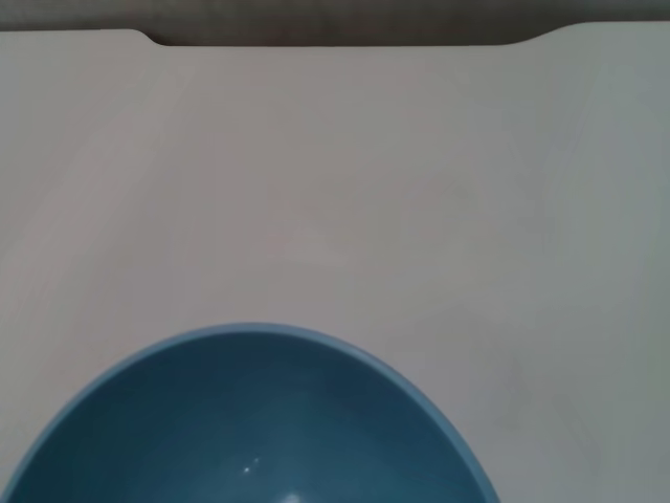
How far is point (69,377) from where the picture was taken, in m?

0.380 m

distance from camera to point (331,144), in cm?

42.9 cm

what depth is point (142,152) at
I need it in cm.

45.5 cm

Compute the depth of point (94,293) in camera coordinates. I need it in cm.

41.0 cm

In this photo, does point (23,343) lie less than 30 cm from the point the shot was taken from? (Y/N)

N

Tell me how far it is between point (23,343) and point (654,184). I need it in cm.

39.5 cm

